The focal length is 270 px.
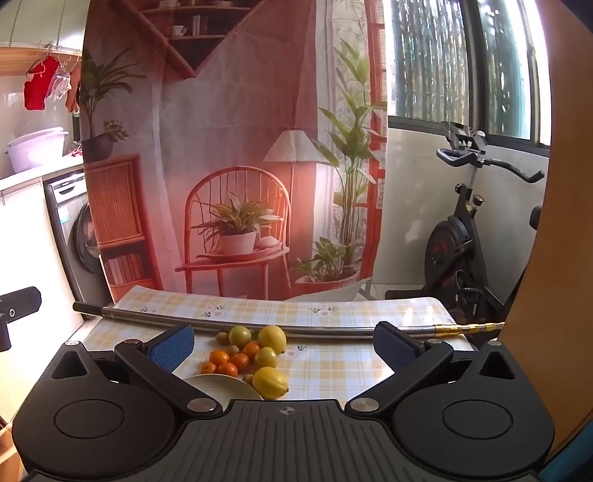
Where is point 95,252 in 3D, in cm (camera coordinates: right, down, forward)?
(-111.1, -3.9, 137.0)

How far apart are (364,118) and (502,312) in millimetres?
953

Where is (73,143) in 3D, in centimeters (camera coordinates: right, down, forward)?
(-157.4, -87.1, 150.0)

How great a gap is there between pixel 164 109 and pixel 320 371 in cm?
86.4

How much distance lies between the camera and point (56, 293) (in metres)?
1.128

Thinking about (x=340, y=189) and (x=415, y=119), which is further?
(x=415, y=119)

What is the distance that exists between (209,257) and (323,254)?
1.646ft

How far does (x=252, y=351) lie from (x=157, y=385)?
482mm

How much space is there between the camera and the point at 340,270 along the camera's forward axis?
1294mm

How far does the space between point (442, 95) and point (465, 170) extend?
524mm

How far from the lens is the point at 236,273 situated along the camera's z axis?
3.563 feet

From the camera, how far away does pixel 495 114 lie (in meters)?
1.131

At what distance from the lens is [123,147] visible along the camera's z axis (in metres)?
0.730

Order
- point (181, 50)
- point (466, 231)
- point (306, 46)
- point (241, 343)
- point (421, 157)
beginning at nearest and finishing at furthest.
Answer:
point (241, 343)
point (181, 50)
point (306, 46)
point (466, 231)
point (421, 157)

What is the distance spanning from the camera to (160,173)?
32.23 inches

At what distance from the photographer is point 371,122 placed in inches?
41.54

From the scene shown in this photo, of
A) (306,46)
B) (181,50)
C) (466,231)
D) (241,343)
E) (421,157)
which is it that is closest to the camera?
(241,343)

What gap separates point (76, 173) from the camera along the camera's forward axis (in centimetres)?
119.6

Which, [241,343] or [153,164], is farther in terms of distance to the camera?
[153,164]

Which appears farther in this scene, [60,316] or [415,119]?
[415,119]

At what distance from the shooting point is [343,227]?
121.1cm

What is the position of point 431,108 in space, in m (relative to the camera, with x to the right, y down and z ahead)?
(0.936, -0.958, 1.382)

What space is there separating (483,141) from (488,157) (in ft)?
0.376
